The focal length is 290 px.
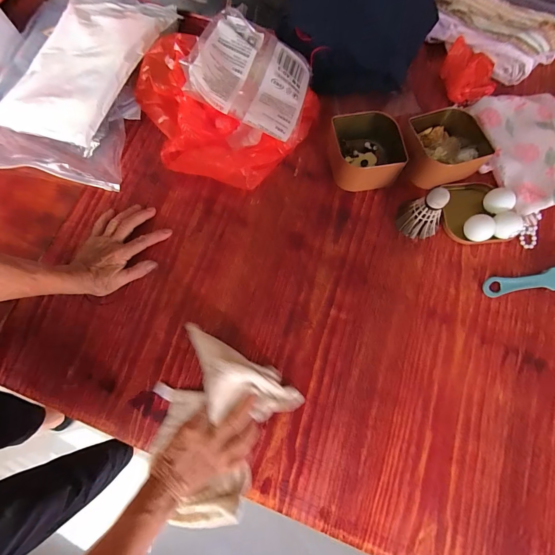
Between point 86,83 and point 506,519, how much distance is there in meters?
0.866

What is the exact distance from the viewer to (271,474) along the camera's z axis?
385 mm

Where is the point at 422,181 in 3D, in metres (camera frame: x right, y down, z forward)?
(0.229, -0.152, 0.466)

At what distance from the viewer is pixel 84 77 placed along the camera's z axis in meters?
0.482

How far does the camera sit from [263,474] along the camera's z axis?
0.386 meters

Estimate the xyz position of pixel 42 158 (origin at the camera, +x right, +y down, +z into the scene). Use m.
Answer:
(-0.395, -0.199, 0.494)

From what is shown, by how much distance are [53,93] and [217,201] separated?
324 mm

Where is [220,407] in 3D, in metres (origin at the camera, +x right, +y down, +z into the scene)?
(-0.070, 0.159, 0.360)

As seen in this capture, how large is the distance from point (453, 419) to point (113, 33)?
802 mm

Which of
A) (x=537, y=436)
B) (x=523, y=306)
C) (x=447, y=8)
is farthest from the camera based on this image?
(x=447, y=8)

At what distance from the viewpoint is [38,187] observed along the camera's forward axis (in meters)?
0.501

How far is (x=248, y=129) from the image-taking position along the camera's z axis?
0.499 metres

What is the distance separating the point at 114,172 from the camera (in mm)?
496

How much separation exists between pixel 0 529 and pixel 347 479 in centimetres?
47.6

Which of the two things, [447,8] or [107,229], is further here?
[447,8]

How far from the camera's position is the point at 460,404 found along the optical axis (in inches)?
15.67

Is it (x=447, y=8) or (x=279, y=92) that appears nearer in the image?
(x=279, y=92)

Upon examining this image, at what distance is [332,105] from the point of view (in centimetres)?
52.0

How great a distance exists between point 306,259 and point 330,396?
0.660 ft

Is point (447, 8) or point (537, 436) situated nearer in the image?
point (537, 436)

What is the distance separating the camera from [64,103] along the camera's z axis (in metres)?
0.461

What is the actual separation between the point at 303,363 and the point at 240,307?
12.3 centimetres

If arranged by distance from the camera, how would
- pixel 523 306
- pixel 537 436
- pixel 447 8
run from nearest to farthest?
pixel 537 436 → pixel 523 306 → pixel 447 8
